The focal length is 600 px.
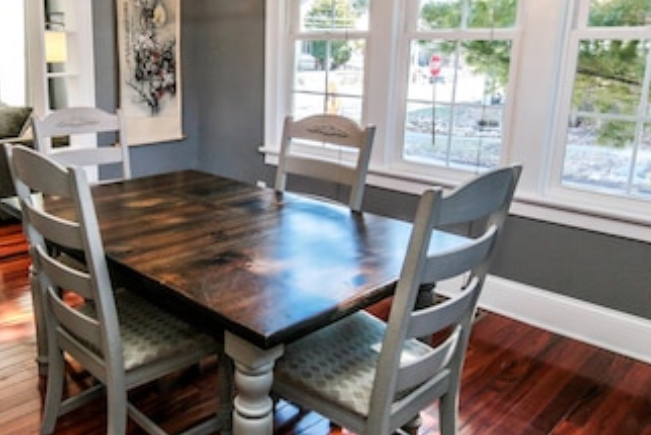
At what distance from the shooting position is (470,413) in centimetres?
247

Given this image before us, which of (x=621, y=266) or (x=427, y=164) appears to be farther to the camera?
(x=427, y=164)

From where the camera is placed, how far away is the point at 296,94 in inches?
158

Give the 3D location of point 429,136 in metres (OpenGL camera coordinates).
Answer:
(0.55, 0.46, -3.49)

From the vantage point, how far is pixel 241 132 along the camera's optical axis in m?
4.33

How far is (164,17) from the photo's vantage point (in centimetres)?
415

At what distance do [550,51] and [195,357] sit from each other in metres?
2.17

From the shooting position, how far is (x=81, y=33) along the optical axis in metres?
3.70

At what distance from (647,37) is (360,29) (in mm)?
1443

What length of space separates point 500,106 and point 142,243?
6.89 ft

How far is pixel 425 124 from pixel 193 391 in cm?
196

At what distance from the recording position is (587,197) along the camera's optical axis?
10.1ft

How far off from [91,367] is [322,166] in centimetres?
128

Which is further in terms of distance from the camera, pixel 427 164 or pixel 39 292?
pixel 427 164

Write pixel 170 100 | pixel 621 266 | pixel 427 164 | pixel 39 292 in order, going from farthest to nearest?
1. pixel 170 100
2. pixel 427 164
3. pixel 621 266
4. pixel 39 292

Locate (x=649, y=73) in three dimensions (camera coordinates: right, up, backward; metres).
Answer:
(1.34, 0.62, -2.83)

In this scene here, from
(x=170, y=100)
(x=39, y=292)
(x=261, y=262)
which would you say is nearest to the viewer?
(x=261, y=262)

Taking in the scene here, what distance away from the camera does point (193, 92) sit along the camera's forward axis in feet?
14.7

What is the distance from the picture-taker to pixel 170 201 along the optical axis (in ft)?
7.65

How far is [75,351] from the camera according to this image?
5.94 feet

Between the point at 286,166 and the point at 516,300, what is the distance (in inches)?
55.0

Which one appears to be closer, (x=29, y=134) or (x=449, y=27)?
(x=449, y=27)

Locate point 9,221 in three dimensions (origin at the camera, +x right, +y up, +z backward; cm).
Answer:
(-249, -4, -433)
